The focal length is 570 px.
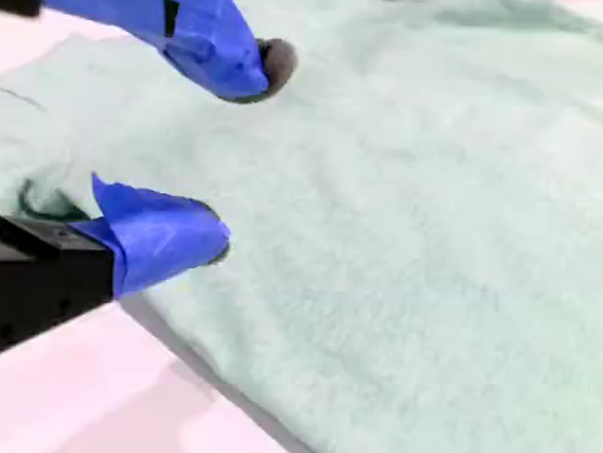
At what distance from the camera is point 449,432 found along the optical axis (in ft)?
0.657

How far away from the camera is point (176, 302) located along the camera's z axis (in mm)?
233

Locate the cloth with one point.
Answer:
(491, 260)

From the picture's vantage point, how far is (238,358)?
0.217 meters

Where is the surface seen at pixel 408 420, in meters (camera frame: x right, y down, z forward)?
(0.038, 0.069, 0.202)

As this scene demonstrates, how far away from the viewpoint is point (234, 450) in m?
0.188

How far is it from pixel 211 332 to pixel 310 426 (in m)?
0.055

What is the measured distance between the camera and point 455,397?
8.29 inches

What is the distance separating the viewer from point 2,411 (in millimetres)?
196

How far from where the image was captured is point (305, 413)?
0.661 ft

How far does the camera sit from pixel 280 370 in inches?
8.40

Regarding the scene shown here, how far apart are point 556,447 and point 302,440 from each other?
0.288 feet

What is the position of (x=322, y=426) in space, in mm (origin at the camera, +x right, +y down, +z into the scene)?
(7, 71, 198)

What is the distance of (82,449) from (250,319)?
0.258 feet
